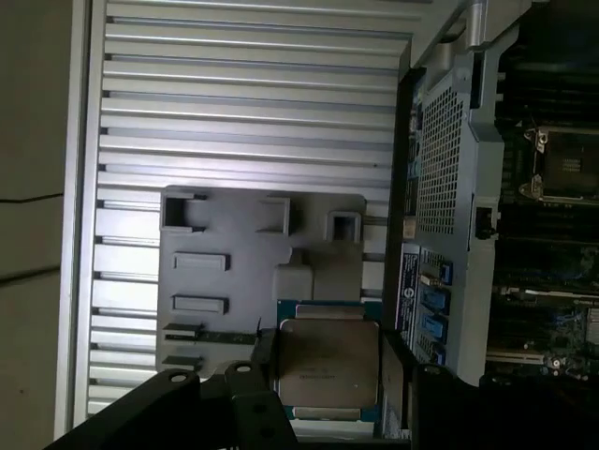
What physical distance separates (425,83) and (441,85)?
4.9cm

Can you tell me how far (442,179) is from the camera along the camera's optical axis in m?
0.281

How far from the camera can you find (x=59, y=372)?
41.1 cm

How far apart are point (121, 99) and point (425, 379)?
418mm

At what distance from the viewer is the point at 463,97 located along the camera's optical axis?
24.9 centimetres

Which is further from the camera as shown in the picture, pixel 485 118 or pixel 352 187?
pixel 352 187

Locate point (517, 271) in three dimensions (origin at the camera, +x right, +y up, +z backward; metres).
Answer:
(0.222, -0.043, -0.376)

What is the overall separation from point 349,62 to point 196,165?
19.9cm

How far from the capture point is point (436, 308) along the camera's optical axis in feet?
0.872

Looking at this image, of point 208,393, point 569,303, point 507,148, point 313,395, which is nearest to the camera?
point 208,393

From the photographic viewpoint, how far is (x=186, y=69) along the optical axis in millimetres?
399

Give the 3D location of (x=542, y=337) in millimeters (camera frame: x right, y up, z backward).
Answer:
(249, -112, -377)

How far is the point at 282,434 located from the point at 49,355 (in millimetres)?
1509

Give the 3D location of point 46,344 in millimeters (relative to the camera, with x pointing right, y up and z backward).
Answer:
(-872, -394, -1255)

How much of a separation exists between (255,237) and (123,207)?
0.496 feet

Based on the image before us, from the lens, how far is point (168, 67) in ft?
1.309

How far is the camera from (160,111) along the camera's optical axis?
0.401m

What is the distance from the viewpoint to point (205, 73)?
1.308ft

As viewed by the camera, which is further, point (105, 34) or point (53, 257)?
point (53, 257)

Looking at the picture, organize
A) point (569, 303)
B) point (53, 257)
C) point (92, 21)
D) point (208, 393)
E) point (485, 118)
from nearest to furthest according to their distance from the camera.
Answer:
point (208, 393) → point (485, 118) → point (569, 303) → point (92, 21) → point (53, 257)

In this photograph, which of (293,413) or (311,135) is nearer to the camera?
(293,413)

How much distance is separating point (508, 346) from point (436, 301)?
0.582 ft

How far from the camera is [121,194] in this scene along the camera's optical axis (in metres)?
0.404
